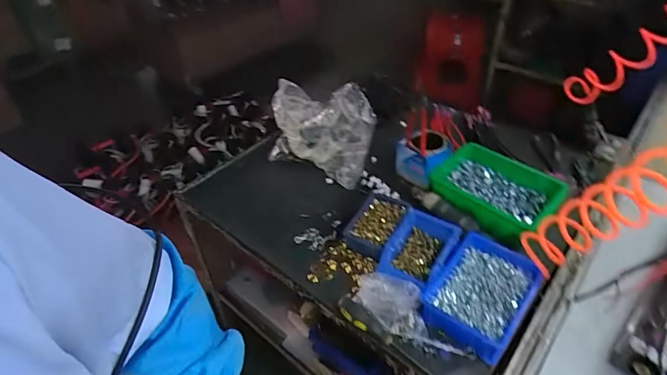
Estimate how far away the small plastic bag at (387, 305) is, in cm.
76.5
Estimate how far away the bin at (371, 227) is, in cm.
88.9
